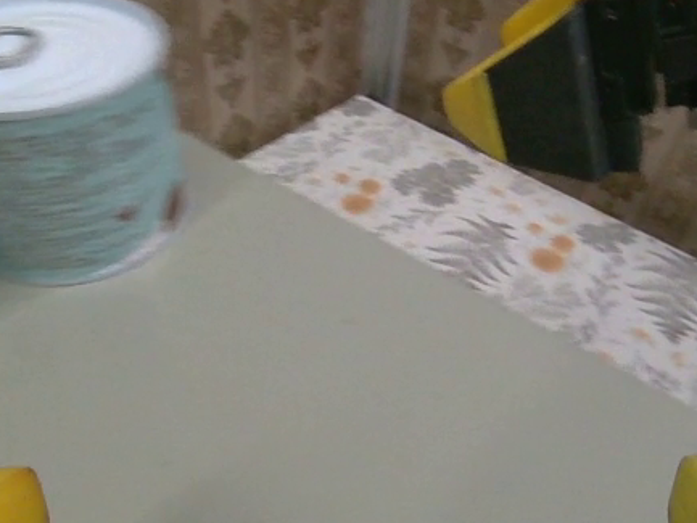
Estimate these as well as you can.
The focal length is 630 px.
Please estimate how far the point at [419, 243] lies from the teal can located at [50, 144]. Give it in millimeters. approx. 604 millimeters
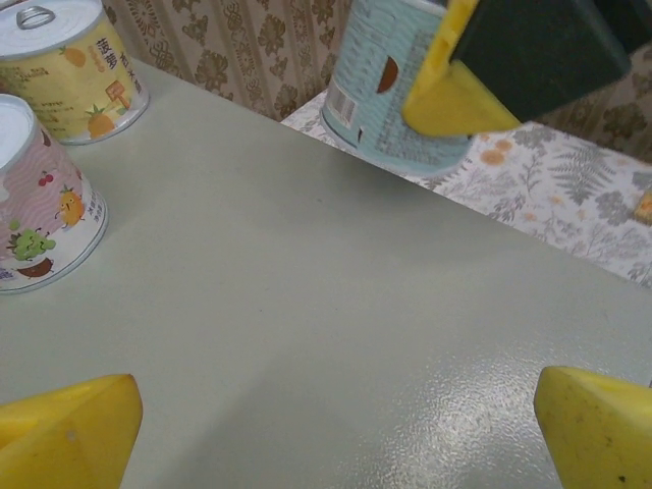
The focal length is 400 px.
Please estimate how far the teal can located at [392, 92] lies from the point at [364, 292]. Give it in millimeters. approx. 84 millimeters
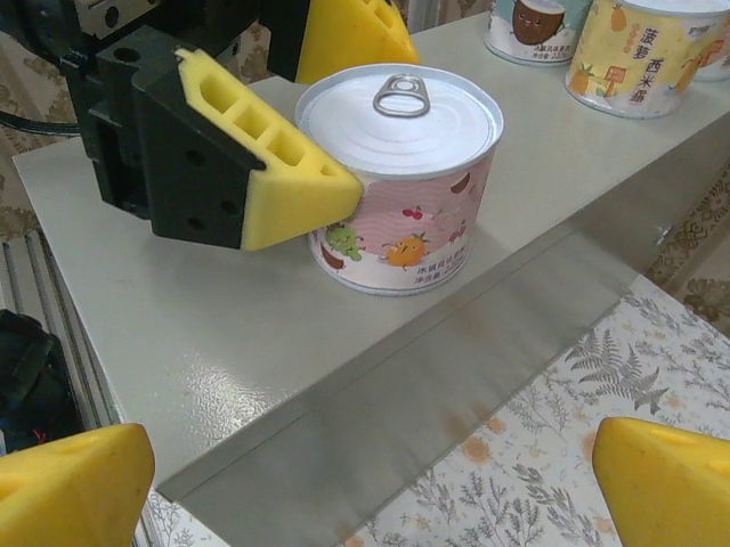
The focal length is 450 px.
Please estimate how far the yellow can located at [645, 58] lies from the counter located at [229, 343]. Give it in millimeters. approx. 277 millimeters
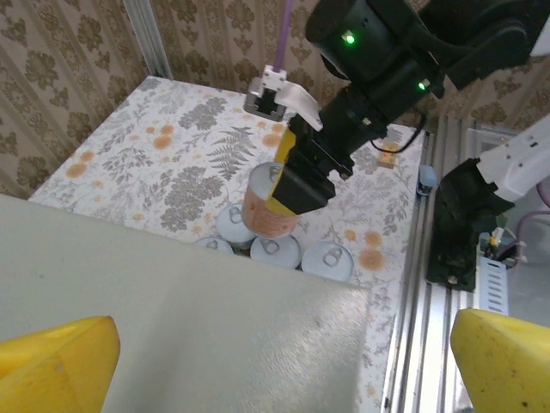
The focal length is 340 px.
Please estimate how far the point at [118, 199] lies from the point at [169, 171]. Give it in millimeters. approx. 111 millimeters
